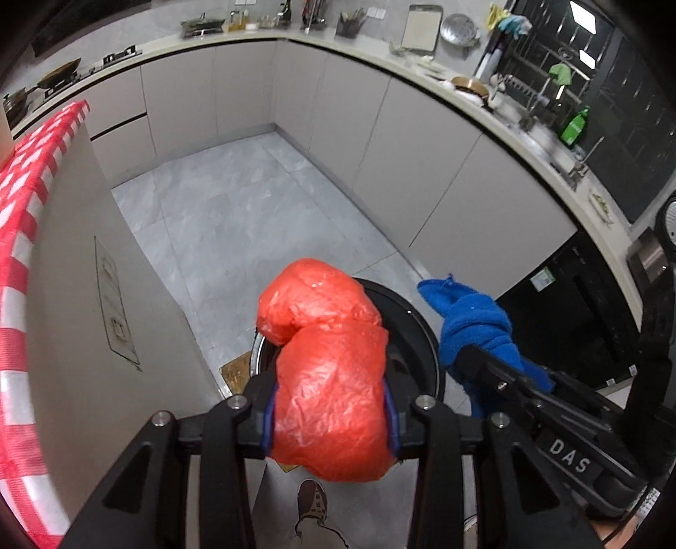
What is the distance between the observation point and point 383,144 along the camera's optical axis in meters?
0.992

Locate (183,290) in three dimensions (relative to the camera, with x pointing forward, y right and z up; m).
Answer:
(0.982, -0.626, -0.011)

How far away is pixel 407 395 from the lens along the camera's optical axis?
0.081 metres

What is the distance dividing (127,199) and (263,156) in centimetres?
93.1

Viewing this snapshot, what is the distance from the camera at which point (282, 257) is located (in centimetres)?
115.6

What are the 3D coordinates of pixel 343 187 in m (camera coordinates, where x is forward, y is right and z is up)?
(1.386, 0.080, 0.570)

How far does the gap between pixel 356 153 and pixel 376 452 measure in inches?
51.41

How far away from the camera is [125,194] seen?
1159 mm

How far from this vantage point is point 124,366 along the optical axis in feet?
0.712

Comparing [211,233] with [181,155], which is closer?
[211,233]

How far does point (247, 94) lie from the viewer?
4.194 feet

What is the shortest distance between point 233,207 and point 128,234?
83.0 centimetres

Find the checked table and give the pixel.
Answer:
(21, 237)

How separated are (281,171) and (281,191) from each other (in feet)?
0.635

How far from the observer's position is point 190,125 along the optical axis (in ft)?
4.022

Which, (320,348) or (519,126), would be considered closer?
(320,348)

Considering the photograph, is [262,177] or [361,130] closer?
[361,130]

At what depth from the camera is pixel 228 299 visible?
1.006 m

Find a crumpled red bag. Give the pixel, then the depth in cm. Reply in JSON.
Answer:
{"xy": [332, 372], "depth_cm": 8.1}
